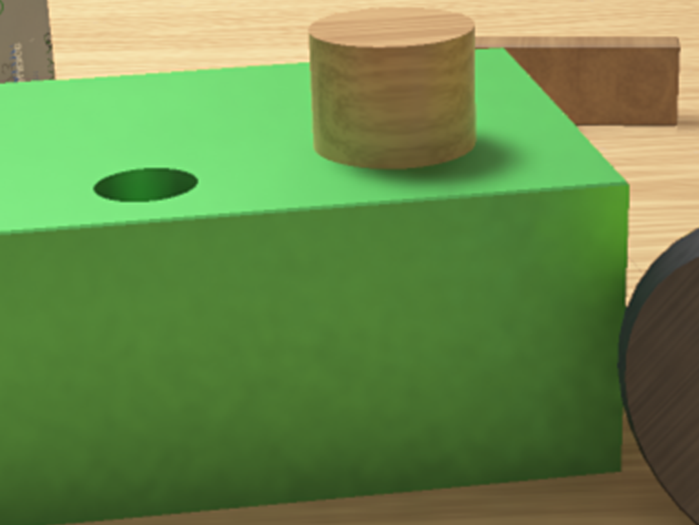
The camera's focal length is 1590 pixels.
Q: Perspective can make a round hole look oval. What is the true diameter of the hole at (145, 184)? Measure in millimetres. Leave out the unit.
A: 20
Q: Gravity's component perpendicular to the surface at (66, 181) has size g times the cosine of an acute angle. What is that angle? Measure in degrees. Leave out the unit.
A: 0
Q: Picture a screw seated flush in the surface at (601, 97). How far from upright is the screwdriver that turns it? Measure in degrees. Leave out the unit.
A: 90
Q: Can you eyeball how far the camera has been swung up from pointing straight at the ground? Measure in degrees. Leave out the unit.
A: 68
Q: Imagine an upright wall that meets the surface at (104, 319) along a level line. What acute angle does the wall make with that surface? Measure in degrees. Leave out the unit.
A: 0
